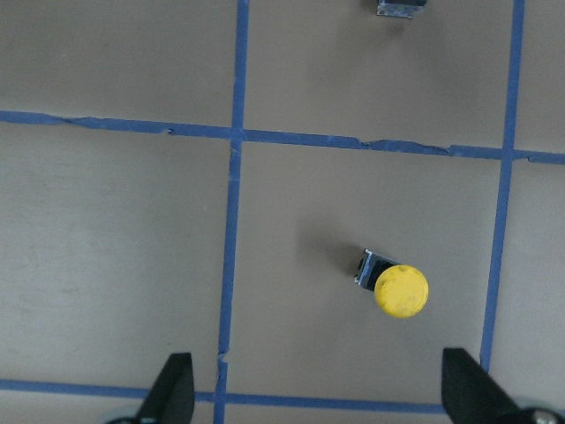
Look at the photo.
### depth from camera for the point at (x=388, y=345)
[centimetres] Round it. Return JSON.
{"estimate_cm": 38}

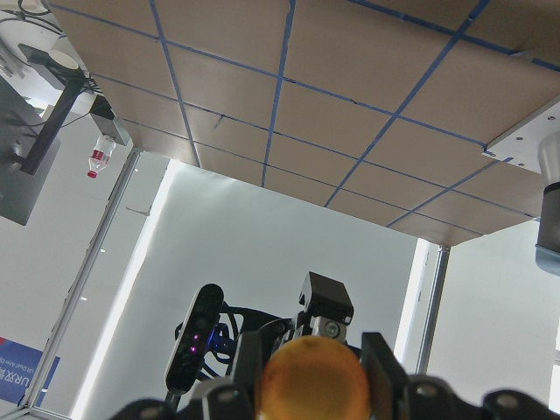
### depth from camera for the point at (x=178, y=221)
[centimetres] Round it. Return JSON.
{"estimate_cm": 247}

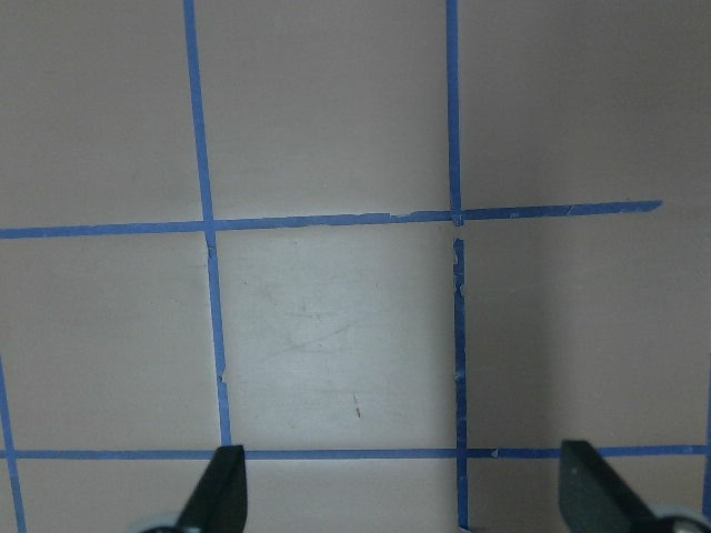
### depth from camera for the point at (x=679, y=49)
[centimetres] Round it. Return JSON.
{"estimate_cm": 45}

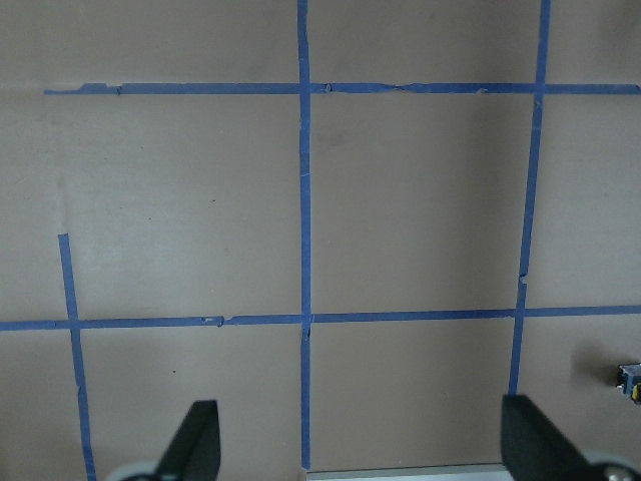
### depth from camera for the point at (x=472, y=138)
[centimetres] Round it. Return JSON.
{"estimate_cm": 48}

